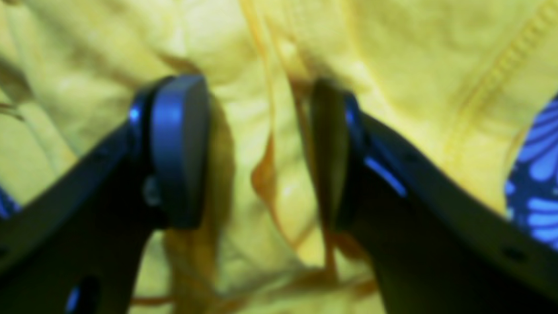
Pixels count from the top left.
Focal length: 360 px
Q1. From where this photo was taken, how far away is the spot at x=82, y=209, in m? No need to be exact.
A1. Around 0.06 m

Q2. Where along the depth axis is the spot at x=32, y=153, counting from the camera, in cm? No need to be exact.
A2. Around 14 cm

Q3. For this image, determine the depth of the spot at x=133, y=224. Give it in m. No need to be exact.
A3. Around 0.08 m

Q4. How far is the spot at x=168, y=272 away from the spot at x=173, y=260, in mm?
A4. Around 7 mm

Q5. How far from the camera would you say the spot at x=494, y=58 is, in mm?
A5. Around 91 mm

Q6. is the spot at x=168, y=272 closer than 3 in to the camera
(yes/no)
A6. No

